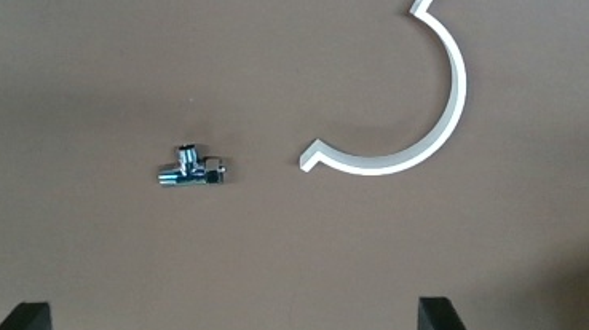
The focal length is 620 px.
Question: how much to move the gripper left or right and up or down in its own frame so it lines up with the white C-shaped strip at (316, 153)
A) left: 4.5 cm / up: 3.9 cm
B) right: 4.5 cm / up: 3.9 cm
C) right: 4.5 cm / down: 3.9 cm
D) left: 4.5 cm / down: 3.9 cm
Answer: C

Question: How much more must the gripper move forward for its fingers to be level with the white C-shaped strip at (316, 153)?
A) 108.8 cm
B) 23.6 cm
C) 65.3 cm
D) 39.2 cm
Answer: D

